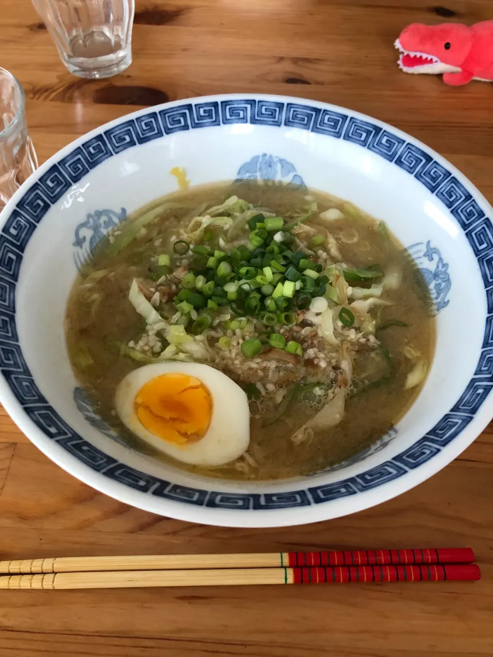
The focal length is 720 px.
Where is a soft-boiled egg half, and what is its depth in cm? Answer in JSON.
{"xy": [186, 411], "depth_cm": 30.0}
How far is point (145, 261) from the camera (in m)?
0.36
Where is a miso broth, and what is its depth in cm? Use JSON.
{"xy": [260, 319], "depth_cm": 33.4}
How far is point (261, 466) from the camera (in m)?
0.29
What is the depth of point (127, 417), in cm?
29.8
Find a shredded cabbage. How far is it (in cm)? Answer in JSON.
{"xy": [323, 418], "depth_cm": 31.1}
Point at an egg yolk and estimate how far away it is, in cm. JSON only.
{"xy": [174, 408], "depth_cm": 30.1}
